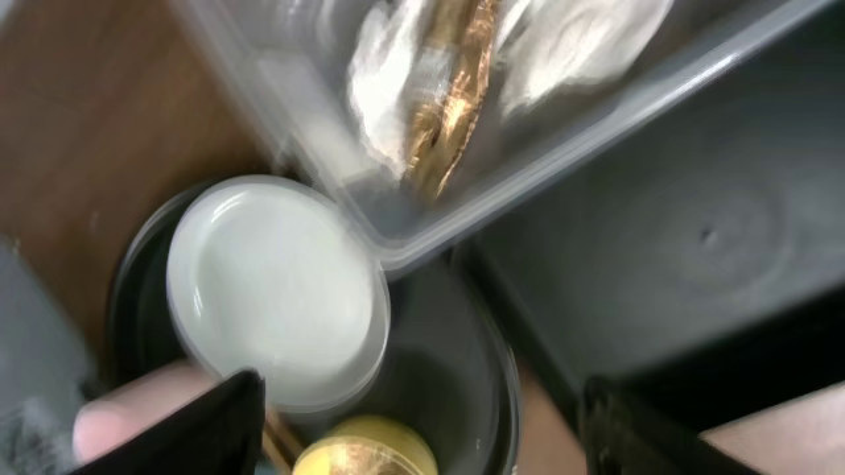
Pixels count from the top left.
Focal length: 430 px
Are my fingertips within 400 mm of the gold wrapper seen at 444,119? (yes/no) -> yes
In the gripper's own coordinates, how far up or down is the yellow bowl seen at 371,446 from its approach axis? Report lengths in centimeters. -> 19.6 cm down
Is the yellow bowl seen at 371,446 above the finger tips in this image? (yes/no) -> no
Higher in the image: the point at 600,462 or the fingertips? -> the fingertips
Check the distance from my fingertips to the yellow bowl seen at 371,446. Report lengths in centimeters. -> 24.7 cm
